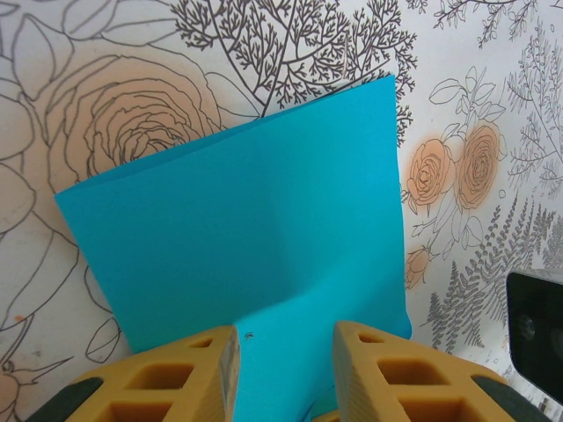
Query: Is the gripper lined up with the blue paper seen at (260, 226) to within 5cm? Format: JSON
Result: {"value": true}
